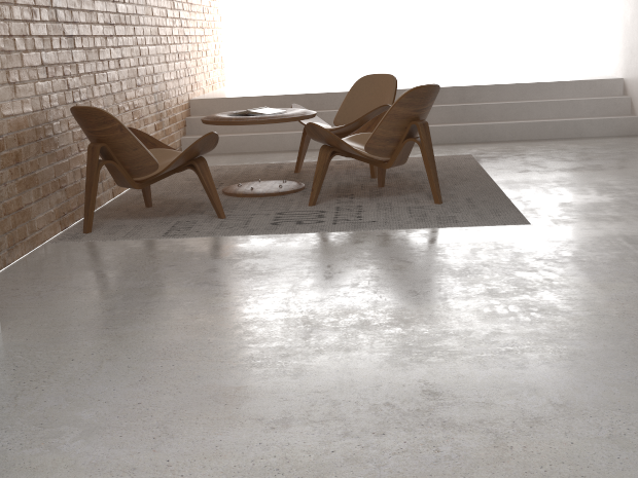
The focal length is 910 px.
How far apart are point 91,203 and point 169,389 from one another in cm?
273

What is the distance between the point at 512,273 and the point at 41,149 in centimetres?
280

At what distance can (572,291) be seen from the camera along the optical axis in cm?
373

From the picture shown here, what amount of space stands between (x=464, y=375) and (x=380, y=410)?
14.6 inches

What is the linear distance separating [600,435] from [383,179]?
13.7 feet

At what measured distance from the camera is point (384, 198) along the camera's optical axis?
6034 millimetres

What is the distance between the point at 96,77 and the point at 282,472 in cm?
457

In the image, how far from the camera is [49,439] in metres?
2.57

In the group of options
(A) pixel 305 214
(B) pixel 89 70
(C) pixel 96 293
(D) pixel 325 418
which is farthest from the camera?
(B) pixel 89 70

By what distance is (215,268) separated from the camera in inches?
174

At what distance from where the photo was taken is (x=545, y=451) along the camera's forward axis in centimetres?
234

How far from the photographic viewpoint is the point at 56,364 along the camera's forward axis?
10.4ft

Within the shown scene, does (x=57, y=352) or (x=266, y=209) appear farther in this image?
(x=266, y=209)

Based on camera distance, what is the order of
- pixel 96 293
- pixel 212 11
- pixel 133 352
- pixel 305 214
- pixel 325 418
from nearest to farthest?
pixel 325 418 < pixel 133 352 < pixel 96 293 < pixel 305 214 < pixel 212 11

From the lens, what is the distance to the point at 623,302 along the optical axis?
354cm

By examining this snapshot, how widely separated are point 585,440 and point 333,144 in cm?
365

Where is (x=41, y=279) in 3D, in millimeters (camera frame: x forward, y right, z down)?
(4391, -1337, 193)

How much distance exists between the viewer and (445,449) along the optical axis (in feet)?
7.81

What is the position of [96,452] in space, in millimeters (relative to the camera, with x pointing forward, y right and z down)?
(2469, -604, 580)

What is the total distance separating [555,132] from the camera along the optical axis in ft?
28.8

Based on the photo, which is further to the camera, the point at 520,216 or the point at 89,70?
the point at 89,70

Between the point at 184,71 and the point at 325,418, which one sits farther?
the point at 184,71

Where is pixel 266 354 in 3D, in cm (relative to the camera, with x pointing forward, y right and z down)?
(318, -18, 40)
